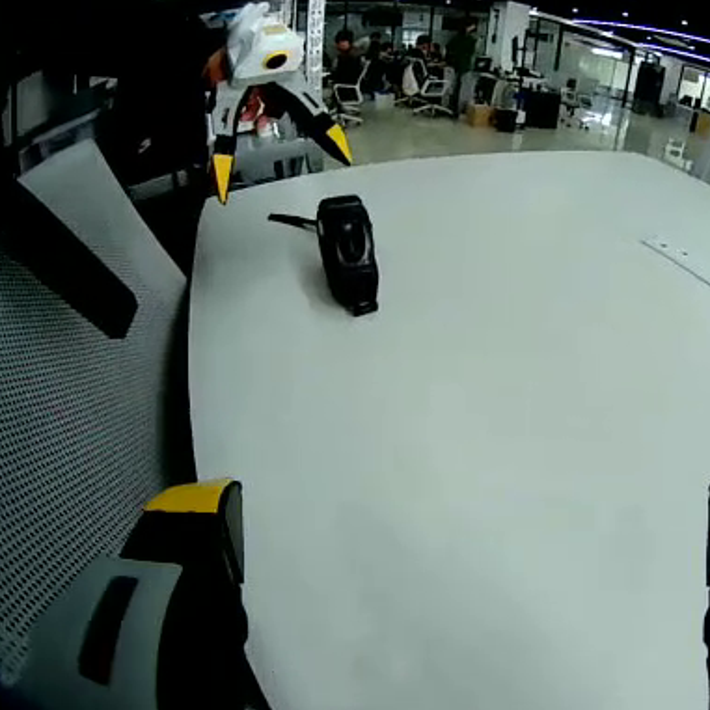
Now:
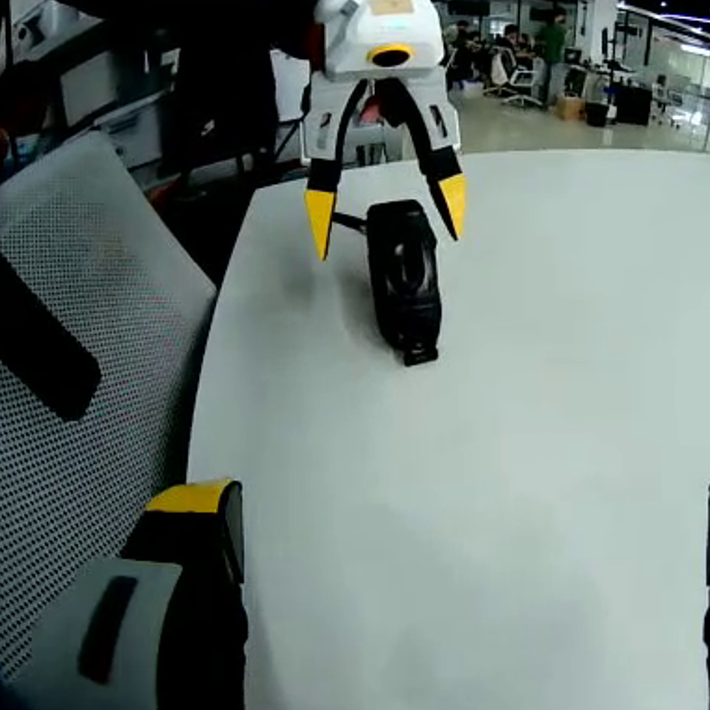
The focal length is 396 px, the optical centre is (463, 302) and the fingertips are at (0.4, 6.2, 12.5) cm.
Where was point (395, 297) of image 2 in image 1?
[343, 265]
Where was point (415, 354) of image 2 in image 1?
[362, 306]
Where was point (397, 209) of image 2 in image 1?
[339, 202]
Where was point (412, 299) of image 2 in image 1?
[356, 266]
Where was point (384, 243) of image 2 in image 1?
[336, 223]
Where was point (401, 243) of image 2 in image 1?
[349, 223]
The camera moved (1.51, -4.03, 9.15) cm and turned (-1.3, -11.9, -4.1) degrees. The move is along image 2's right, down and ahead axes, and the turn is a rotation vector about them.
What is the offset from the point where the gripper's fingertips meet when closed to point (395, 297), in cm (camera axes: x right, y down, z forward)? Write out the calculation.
Same point in image 1: (343, 265)
Lens distortion: small
With the camera's turn undone = (343, 265) rotated by (1.3, 11.9, 4.1) degrees = (432, 252)
Shift in y = 252 − 297 = -45 px
Pixels from centre = 252 − 302 = -50 px
Depth = (focal length × move down − pixels from centre × move ahead) ÷ shift = (396 × (-4.03) − (-50) × 9.15) ÷ (-45) = (-1595.88 − (-457.5)) ÷ (-45) = -1138.38 ÷ (-45) = 25.3 cm
Right of the camera = (x − centre x) × depth ÷ focal length = (395 − 463) × 25.3 ÷ 396 = -4.3 cm
Down from the camera = (y − centre y) × depth ÷ focal length = (297 − 302) × 25.3 ÷ 396 = -0.3 cm
From the fingertips = (right, down, depth) − fingertips = (-4.3, -0.3, 25.3) − (0.4, 6.2, 12.5) = (-4.7, -6.5, 12.8) cm
Between the fingers? no
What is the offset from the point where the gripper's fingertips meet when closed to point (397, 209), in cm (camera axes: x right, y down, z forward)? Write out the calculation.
Same point in image 1: (339, 202)
Lens distortion: too large to triangulate
Depth ≈ 26.6 cm
Right of the camera ≈ -4.5 cm
Down from the camera ≈ -6.4 cm
From the fingertips = (right, down, depth) − fingertips = (-4.5, -6.4, 26.6) − (0.4, 6.2, 12.5) = (-4.9, -12.6, 14.1) cm
Between the fingers? no
